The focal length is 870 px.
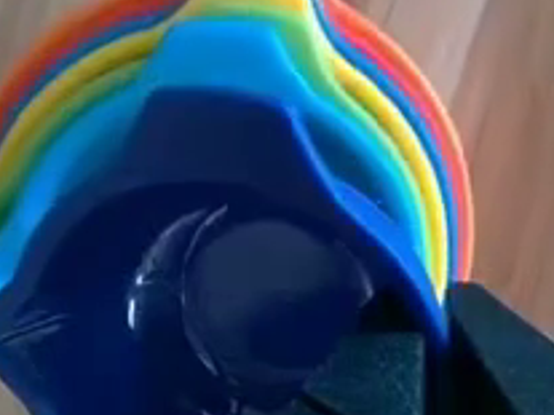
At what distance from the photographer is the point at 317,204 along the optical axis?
98 mm

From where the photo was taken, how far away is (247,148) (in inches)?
3.92

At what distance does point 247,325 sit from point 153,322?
0.013 m

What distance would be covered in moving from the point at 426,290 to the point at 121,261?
42 millimetres

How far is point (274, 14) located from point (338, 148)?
0.96 inches

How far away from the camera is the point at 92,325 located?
0.115m

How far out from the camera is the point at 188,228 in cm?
11.4

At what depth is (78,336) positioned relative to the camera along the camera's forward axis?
114 millimetres

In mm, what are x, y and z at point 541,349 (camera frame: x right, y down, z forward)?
(26, 14, 84)

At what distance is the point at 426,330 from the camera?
0.090 metres

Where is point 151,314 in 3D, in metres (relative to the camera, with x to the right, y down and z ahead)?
(-0.016, 0.014, 0.118)

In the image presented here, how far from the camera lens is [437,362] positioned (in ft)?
0.289

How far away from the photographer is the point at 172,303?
0.385 feet

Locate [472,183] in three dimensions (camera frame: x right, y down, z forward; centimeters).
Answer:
(4.6, -0.6, 19.9)

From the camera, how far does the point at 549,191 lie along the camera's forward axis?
0.656 ft

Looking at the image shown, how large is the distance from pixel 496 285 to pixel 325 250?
0.104m
